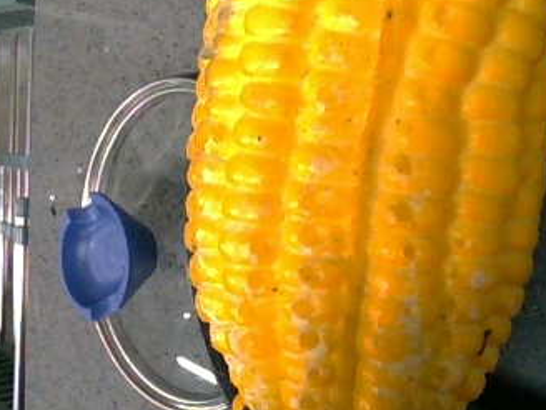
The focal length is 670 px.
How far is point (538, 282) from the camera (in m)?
0.219
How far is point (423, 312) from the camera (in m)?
0.073
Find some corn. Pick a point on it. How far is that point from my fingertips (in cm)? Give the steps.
Where the fingertips would meet: pixel (324, 372), depth ≈ 10.0 cm
Corn: pixel (368, 147), depth ≈ 7.2 cm
Ahead = object depth − fingertip depth = 7.2 − 10.0 = -2.8 cm
Right of the fingertips ≈ 0.3 cm
Down from the fingertips ≈ -3.1 cm
Distance = √(ahead² + right² + down²) = √((-2.8)² + 0.3² + (-3.1)²) = 4.2 cm
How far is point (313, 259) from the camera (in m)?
0.073
